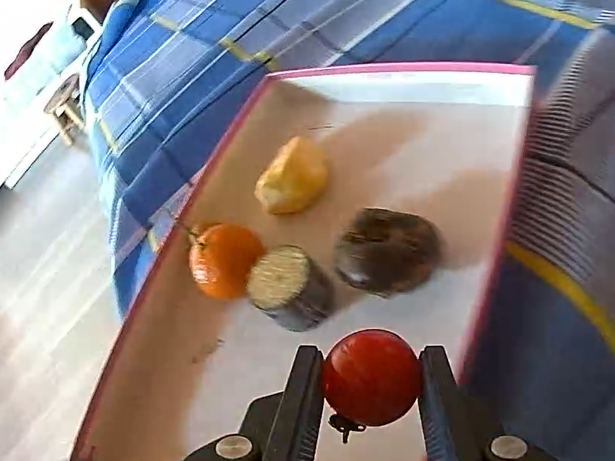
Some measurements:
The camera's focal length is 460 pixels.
- open gripper how much for the dark round fruit at pixel x=387, y=251?
- around 47mm
- Depth reading at the small red round fruit at pixel x=372, y=377?
- around 109mm
- What distance is the pink-rimmed white tray at pixel x=402, y=74 from the camera at?
- around 263mm
